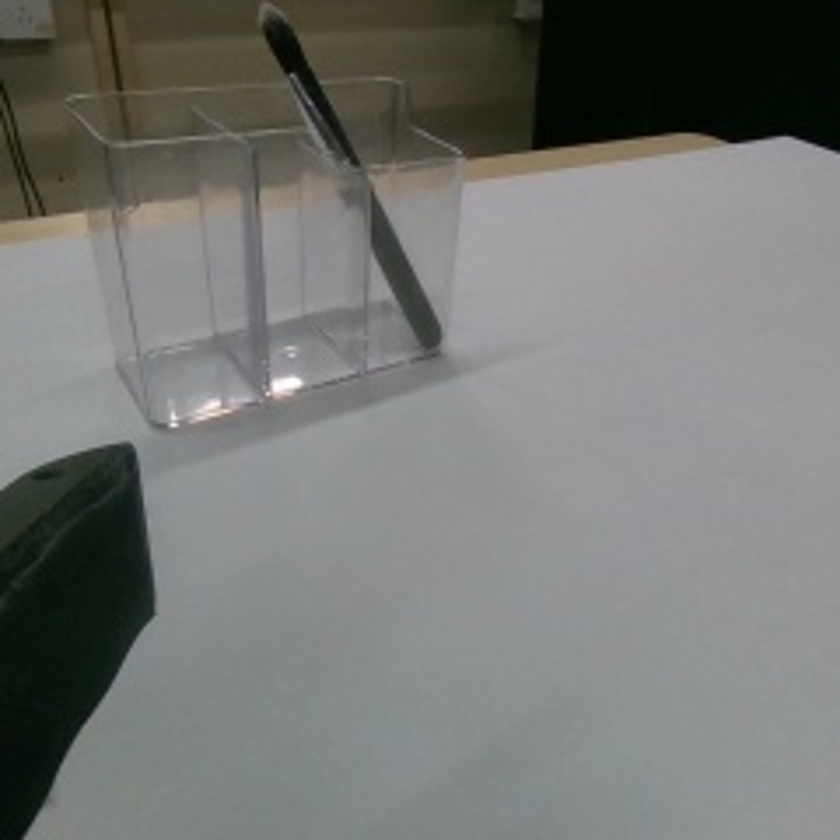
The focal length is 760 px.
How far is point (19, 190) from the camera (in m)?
1.313
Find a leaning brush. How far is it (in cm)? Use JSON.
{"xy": [397, 260], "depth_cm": 28.7}
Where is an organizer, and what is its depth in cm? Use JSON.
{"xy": [271, 246], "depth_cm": 25.4}
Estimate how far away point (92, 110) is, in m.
0.249
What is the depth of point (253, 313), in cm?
26.4
